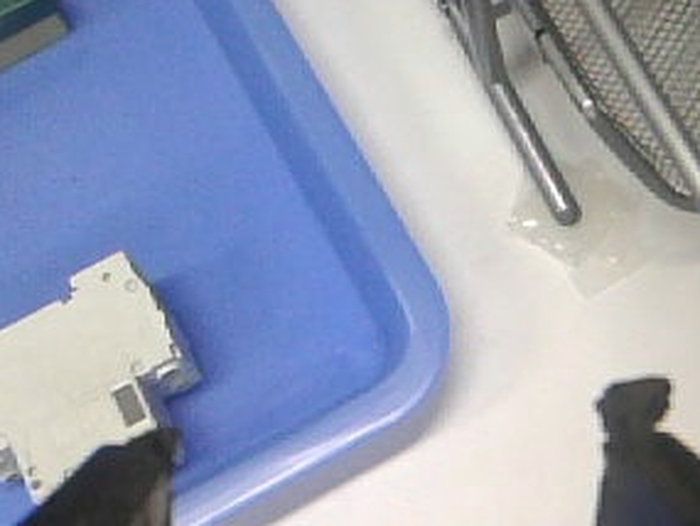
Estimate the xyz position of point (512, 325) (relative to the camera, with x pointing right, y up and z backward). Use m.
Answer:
(0.056, -0.022, -0.416)

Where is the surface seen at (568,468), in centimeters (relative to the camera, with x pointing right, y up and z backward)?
(7.2, -6.7, -39.6)

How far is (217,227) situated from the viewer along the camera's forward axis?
1.422 feet

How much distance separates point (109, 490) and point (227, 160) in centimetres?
34.3

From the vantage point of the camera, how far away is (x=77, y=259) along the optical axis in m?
0.44

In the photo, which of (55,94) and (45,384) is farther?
(55,94)

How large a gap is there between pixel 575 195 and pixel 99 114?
0.591ft

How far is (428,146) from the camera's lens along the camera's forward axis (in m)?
0.44

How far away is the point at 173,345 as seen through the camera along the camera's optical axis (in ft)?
1.26

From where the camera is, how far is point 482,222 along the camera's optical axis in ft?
1.42

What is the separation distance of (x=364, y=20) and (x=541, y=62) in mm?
73

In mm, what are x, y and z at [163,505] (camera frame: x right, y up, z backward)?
(-18, -23, -114)

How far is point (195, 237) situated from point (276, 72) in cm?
6.6

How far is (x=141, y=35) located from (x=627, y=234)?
0.20 meters

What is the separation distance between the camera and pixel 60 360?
387mm

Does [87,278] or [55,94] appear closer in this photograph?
[87,278]

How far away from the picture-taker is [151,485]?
0.11m

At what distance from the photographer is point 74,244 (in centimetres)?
43.8

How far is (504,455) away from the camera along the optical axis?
40.0 centimetres

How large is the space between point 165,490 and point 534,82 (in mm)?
343
